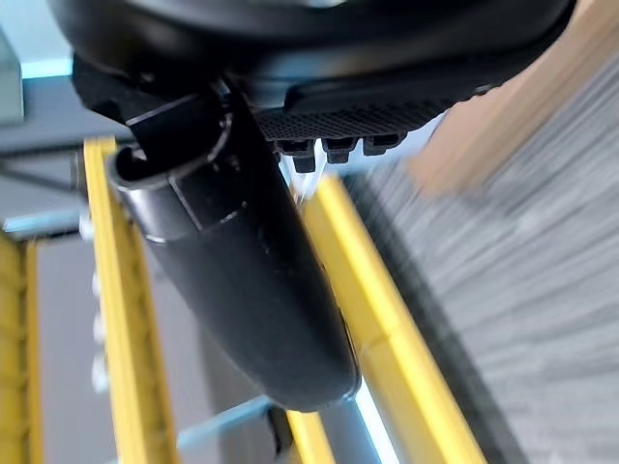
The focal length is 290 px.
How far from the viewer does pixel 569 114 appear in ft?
1.997

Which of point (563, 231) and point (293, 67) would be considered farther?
point (563, 231)

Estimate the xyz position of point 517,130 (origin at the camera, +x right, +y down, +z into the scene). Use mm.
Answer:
(495, -261, 690)

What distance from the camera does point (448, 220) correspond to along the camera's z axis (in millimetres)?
974

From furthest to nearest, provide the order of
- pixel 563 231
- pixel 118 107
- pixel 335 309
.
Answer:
pixel 563 231
pixel 335 309
pixel 118 107

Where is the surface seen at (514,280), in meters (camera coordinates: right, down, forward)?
(0.591, 0.113, 0.841)

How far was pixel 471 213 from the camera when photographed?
89.2 centimetres

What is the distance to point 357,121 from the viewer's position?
0.294 ft

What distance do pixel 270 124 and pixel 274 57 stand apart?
0.094 feet

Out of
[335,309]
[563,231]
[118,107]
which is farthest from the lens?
[563,231]

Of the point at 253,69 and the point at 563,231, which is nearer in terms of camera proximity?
the point at 253,69

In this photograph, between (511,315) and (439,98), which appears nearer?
(439,98)

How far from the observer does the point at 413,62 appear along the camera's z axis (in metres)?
0.066

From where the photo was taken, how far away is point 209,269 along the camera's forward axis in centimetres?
6.9

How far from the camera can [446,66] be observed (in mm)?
67

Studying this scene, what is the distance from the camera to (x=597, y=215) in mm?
626

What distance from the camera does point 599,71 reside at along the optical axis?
540 millimetres

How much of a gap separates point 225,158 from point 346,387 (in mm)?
72

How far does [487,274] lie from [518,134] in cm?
41.5

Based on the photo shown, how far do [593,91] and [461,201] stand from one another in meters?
0.397

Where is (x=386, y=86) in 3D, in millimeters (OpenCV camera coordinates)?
(19, -38, 73)

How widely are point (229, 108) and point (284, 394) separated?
78 millimetres

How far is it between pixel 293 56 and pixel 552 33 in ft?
0.207
